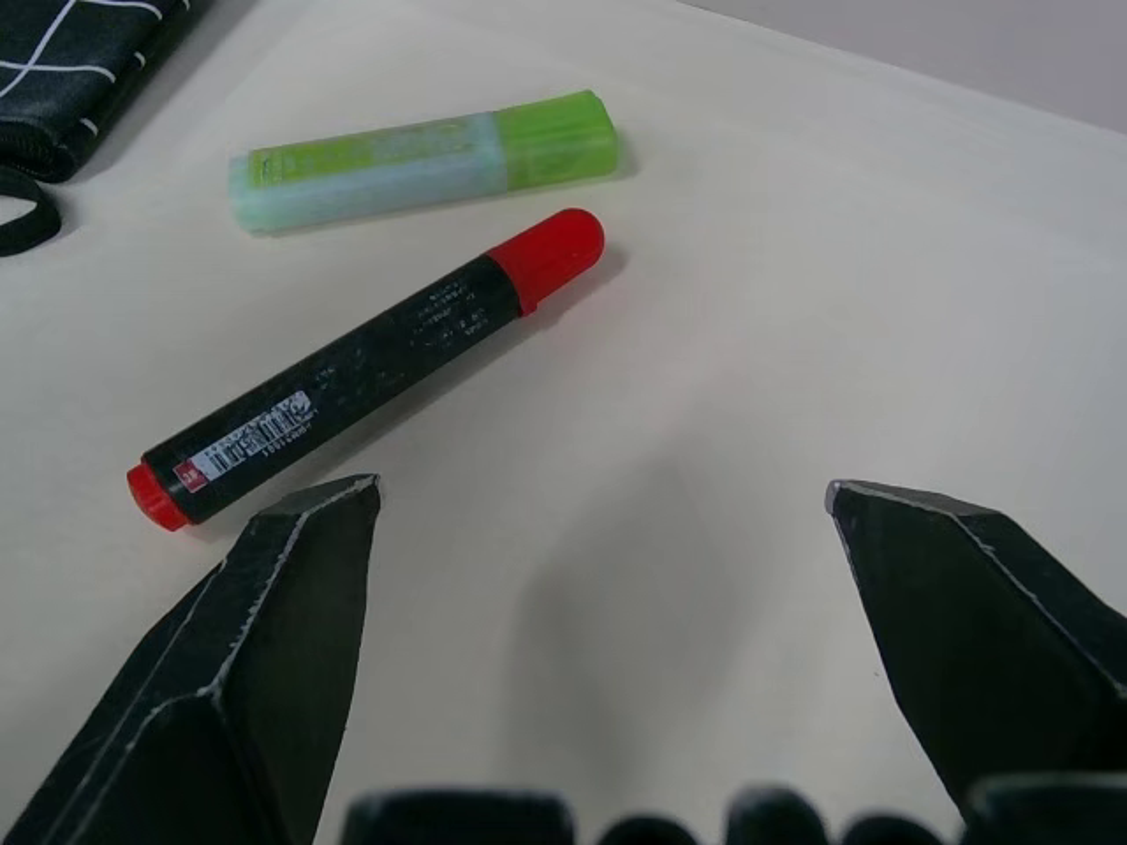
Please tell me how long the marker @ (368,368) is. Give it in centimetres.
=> My estimate is 12.9 centimetres.
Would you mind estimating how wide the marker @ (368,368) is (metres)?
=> 0.018 metres wide.
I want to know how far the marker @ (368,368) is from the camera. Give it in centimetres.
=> Approximately 16.0 centimetres.
